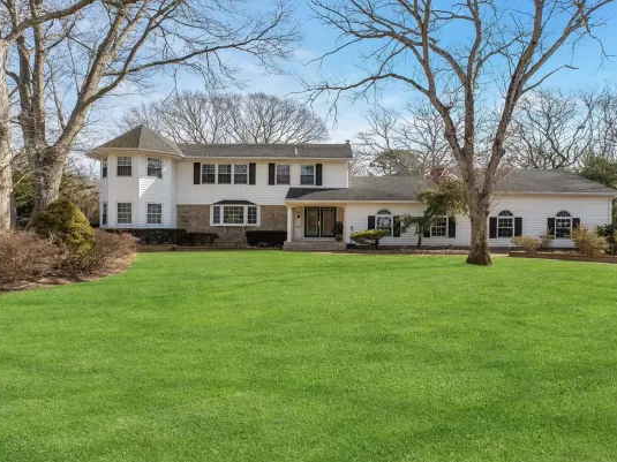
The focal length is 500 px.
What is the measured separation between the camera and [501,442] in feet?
11.2

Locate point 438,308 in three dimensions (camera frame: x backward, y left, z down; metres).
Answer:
(-7.90, -2.09, 1.24)

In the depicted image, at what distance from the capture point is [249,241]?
90.0 ft

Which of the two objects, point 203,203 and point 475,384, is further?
point 203,203

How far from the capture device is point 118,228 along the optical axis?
26.2 m

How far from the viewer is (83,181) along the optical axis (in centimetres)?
3200

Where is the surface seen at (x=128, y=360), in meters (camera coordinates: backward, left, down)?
(-5.49, 1.95, 1.40)

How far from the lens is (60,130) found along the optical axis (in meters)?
19.0

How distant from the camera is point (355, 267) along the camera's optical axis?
1387 cm

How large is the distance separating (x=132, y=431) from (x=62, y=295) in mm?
6841

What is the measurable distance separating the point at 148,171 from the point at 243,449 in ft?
83.8

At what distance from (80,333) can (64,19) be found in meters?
12.7

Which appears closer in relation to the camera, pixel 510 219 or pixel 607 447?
pixel 607 447

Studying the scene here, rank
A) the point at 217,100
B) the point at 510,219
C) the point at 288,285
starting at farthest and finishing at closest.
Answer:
the point at 217,100 > the point at 510,219 > the point at 288,285

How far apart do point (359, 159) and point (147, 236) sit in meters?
24.6

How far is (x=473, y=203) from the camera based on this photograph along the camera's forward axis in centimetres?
1574

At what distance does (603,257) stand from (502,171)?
673 cm

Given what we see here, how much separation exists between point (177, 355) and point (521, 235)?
23091 mm

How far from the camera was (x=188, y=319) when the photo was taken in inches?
292

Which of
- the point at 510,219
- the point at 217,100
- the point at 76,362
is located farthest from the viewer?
the point at 217,100

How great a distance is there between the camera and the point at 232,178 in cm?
2875

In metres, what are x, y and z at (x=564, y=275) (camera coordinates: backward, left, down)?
(-11.37, -5.97, 1.05)

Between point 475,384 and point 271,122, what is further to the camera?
point 271,122
